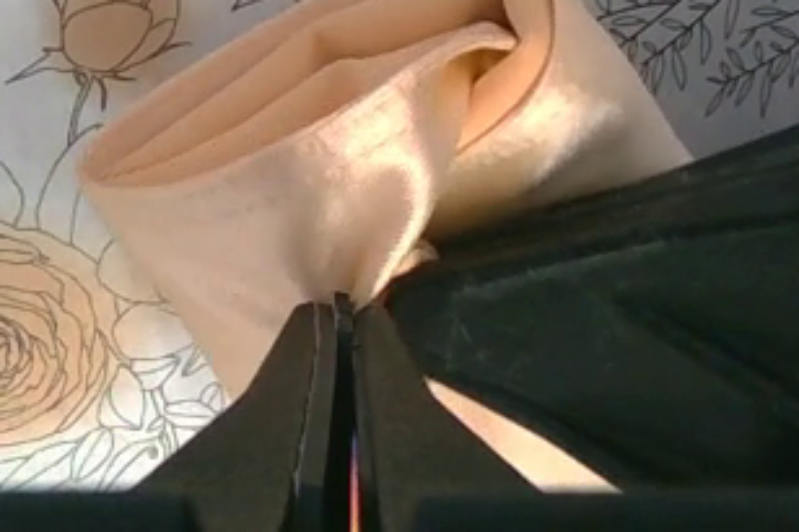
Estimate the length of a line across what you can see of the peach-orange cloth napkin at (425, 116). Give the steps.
True size ≈ 7.3 cm
Edges: (135, 267), (600, 26)
Apparent size = √((600 - 135)² + (267 - 26)²) = 524 px
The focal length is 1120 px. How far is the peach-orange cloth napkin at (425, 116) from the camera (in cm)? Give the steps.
Depth = focal length × true size / apparent size = 1120 × 7.3 / 524 = 15.6 cm
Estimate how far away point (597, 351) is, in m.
0.153
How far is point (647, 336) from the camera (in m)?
0.149
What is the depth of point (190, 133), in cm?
15.3
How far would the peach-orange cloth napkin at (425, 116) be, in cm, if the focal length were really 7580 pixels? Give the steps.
Depth = focal length × true size / apparent size = 7580 × 7.3 / 524 = 105.6 cm
